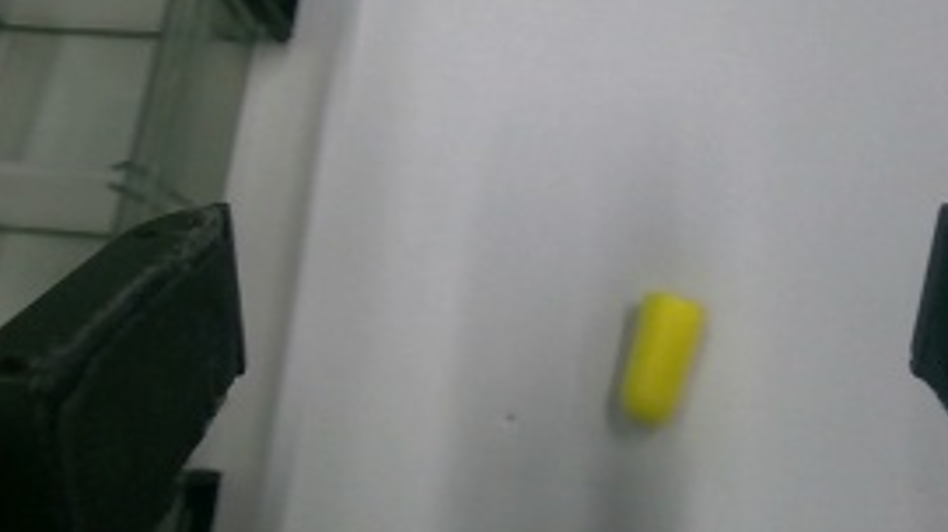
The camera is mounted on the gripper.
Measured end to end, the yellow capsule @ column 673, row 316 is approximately 25 mm.
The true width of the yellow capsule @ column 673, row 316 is 12 mm.
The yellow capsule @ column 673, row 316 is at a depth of 148 mm.
